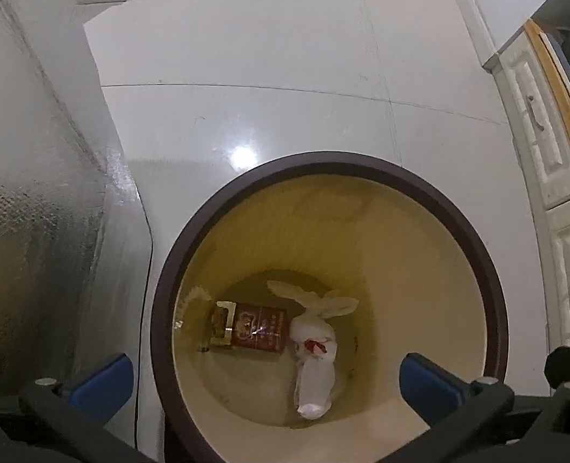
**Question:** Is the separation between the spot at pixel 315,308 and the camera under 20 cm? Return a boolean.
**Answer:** False

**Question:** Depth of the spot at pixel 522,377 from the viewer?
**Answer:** The spot at pixel 522,377 sits about 81.2 cm away.

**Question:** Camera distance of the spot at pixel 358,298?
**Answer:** 44.9 cm or so.

